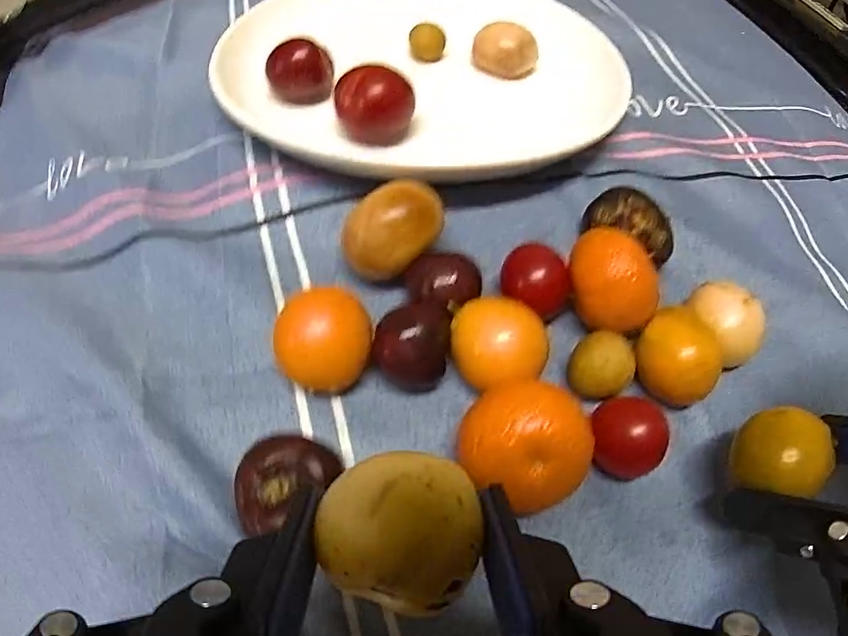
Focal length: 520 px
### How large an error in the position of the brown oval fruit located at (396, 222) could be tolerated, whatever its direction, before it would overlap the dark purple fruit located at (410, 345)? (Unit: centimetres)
2 centimetres

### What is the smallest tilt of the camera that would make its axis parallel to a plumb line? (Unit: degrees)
31 deg

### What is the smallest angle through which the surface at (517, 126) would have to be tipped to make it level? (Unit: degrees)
2 deg

